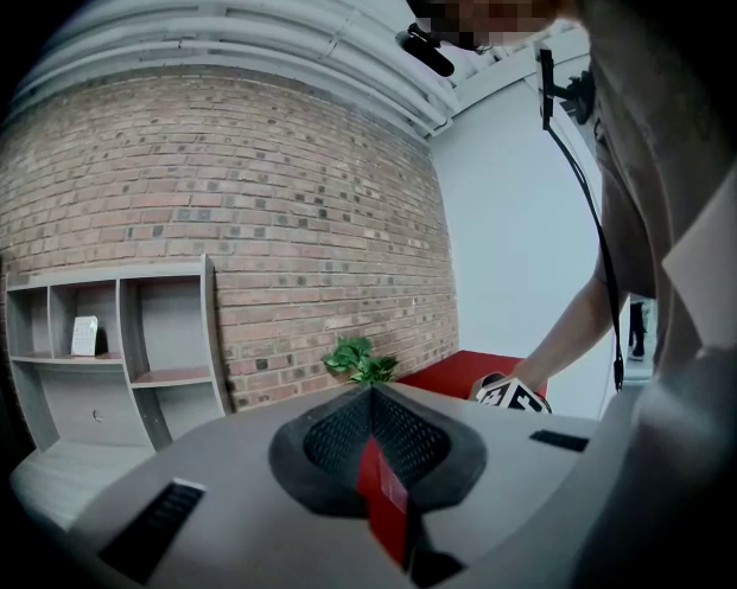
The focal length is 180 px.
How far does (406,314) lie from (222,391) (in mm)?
886

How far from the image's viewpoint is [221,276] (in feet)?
1.620

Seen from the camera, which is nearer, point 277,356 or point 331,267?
point 277,356

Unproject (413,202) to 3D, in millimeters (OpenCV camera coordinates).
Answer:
(308, -631, 1120)

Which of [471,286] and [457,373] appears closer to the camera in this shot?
[457,373]

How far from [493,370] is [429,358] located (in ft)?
1.280

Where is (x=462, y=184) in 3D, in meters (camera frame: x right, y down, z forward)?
(0.764, -0.896, 1.224)

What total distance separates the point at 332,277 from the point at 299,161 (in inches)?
22.17

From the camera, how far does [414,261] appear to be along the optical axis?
106.5cm

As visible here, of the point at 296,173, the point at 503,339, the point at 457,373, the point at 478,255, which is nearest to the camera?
the point at 296,173

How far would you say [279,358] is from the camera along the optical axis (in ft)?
1.930

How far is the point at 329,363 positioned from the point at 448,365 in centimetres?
77.1

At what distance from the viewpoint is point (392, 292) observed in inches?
36.66

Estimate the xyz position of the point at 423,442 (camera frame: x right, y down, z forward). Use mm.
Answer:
(22, 59, 58)

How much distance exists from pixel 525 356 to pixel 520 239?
2.461ft

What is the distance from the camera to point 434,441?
5.2cm

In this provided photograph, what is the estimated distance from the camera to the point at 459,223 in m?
1.281

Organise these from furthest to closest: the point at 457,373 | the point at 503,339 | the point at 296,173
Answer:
the point at 503,339 > the point at 457,373 > the point at 296,173

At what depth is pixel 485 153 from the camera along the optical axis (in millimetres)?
1024

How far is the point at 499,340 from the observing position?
41.72 inches

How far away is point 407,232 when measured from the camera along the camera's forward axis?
3.439ft

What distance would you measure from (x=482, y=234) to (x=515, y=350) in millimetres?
841

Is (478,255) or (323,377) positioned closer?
(323,377)
